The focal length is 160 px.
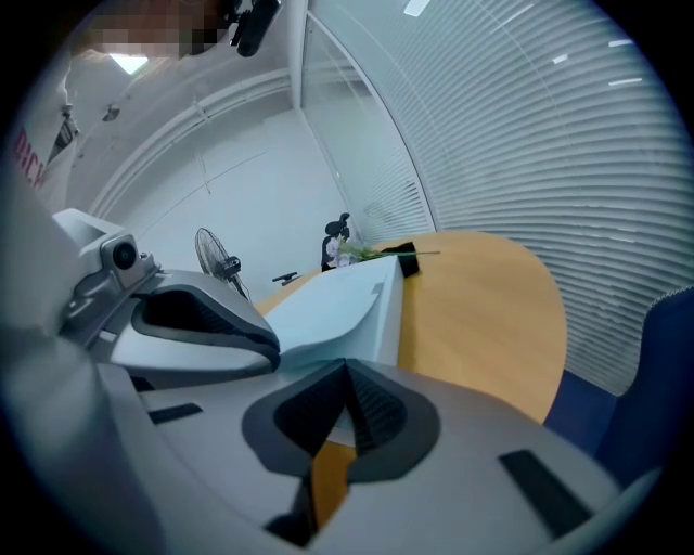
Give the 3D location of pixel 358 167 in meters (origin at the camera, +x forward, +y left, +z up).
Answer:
(1.042, -0.072, 0.793)

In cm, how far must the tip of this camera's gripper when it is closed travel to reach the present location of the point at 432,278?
27.5

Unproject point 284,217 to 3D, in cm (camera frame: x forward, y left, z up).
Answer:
(165.5, 69.5, 65.9)

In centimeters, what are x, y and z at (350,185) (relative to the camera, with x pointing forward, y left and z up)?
(133.7, -2.2, 81.6)

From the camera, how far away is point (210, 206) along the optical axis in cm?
148.1

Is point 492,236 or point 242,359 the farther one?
point 492,236

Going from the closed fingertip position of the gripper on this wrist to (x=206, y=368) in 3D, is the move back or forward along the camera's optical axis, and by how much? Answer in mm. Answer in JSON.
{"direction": "back", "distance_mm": 56}

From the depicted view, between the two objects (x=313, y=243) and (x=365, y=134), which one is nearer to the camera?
(x=365, y=134)

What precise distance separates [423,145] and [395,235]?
59.9 cm

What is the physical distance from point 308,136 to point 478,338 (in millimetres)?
2275

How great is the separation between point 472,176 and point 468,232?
18.8cm

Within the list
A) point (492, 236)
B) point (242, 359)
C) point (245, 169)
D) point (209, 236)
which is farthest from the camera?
point (245, 169)

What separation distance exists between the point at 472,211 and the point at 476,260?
313 mm

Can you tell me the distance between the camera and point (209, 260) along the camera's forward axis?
1.16m

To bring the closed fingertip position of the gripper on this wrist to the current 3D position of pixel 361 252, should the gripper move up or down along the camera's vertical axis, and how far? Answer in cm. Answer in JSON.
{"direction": "up", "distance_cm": 12.3}

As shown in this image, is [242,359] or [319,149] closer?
[242,359]

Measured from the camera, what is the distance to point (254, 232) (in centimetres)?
163.2

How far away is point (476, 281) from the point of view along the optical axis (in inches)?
9.11

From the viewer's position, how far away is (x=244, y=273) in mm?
1686

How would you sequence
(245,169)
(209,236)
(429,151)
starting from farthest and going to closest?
(245,169)
(209,236)
(429,151)

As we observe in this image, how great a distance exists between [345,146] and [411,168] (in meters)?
0.76

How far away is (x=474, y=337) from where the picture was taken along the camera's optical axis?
0.15 m

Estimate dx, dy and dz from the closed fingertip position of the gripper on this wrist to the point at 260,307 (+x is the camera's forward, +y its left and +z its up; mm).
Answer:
(550, 375, -77)

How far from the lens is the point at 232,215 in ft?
5.10

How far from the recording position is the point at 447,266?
0.33 metres

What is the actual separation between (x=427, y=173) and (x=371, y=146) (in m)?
0.43

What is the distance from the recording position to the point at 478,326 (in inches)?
6.14
